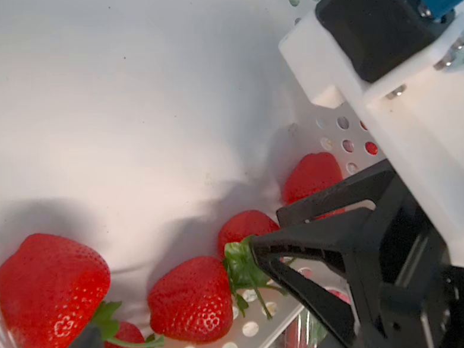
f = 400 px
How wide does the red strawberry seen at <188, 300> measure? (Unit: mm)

41

